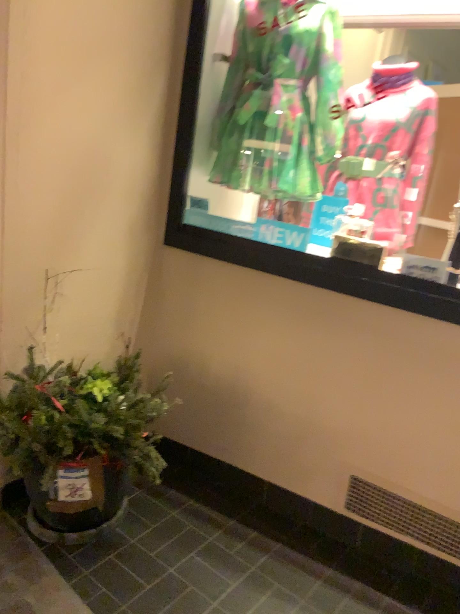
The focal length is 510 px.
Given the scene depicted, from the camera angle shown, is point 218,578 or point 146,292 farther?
point 146,292

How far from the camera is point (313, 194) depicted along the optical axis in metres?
2.06

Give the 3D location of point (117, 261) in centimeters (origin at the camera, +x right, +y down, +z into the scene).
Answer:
(-46, -16, 206)

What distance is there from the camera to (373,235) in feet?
7.05

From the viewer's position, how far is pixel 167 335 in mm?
2281

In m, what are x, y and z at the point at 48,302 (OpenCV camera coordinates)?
(-0.67, 0.01, 1.88)

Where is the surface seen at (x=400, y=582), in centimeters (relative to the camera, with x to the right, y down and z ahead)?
(57, 95, 170)

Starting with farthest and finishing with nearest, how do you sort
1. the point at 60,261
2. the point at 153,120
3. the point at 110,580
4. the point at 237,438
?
the point at 237,438 → the point at 153,120 → the point at 60,261 → the point at 110,580

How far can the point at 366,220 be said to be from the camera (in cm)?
214

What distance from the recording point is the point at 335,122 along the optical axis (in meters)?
2.03

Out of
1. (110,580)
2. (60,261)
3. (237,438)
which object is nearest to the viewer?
(110,580)

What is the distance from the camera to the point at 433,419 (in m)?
1.66

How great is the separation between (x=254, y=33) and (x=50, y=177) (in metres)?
0.99

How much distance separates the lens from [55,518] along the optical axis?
181cm

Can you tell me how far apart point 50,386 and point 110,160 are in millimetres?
858

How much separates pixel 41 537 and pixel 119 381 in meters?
0.62

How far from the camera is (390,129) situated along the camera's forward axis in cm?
211

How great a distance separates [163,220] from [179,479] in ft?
3.66

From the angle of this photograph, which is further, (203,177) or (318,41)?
(203,177)

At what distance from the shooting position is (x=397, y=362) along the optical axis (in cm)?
171

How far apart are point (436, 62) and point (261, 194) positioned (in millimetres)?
2557

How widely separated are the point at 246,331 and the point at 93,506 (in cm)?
86
